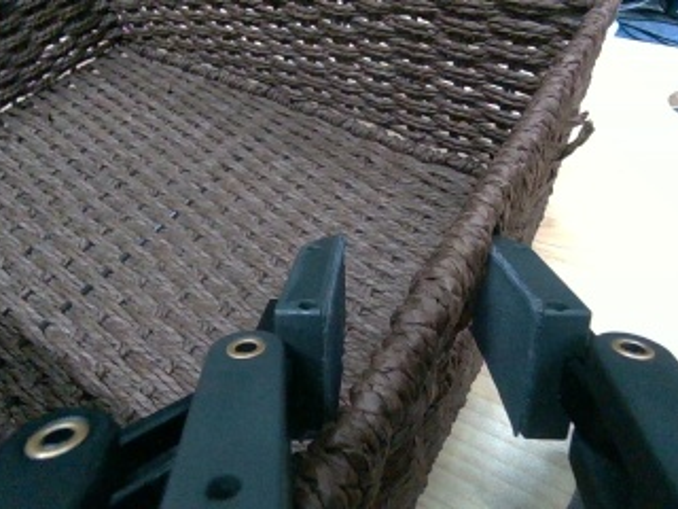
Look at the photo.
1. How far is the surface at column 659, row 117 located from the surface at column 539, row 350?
0.323 m.
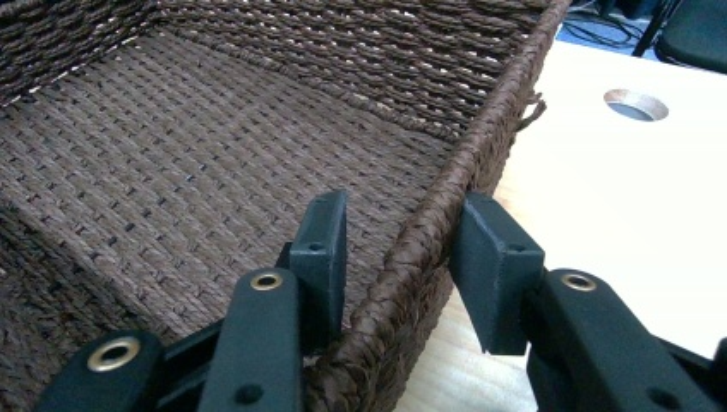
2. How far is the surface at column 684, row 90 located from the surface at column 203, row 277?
0.420 m.
